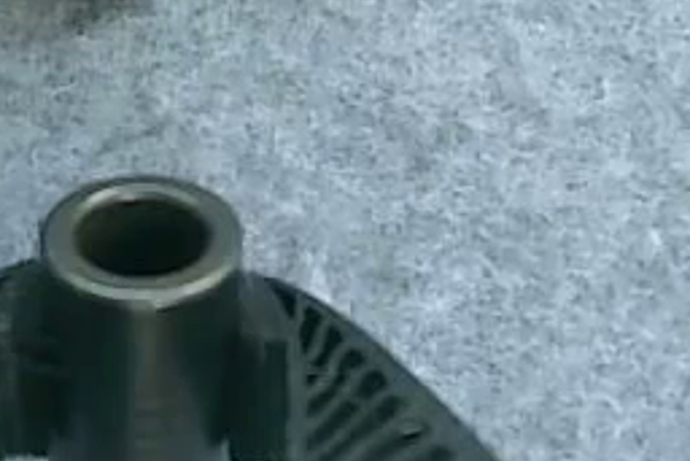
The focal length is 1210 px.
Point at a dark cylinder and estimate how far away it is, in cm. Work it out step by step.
Pixel: (141, 252)
Opposite edges: (66, 369), (225, 369)
Size in pixels = 225 - 66 = 159 px
Actual size ≈ 1.5 cm
Depth = focal length * actual size / size in pixels = 1210 * 1.5 / 159 = 11.4 cm
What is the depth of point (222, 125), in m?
0.18
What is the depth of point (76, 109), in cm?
18.6
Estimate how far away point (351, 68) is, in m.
0.18
